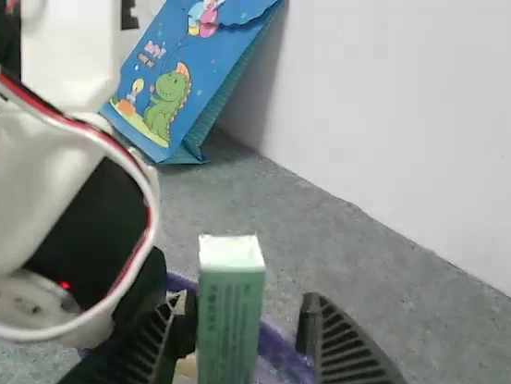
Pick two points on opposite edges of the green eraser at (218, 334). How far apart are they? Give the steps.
Actual size ~ 1.7 cm
Edge pixels: (197, 334), (258, 335)
Apparent size = sqrt((258 - 197)**2 + (335 - 334)**2) = 61 px
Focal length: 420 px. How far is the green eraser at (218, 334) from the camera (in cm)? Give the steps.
Distance = focal length * actual size / apparent size = 420 * 1.7 / 61 = 11.7 cm
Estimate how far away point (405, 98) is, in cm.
45.3
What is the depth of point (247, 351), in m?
0.118
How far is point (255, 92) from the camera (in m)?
0.606
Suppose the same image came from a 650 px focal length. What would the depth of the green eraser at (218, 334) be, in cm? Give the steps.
Distance = focal length * actual size / apparent size = 650 * 1.7 / 61 = 18.1 cm
